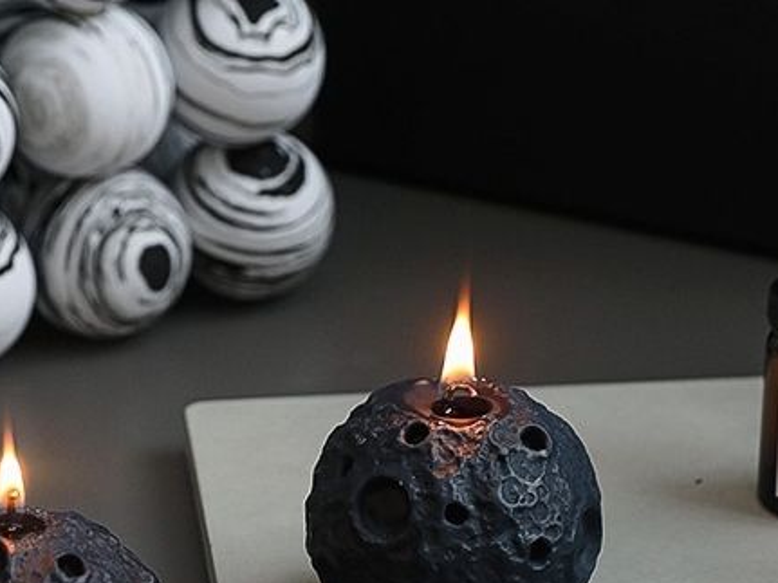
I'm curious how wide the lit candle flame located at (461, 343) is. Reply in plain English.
I'd estimate 7 mm.
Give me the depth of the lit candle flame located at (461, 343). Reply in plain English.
Around 892 mm.
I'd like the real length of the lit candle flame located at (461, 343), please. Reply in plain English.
Probably 25 mm.
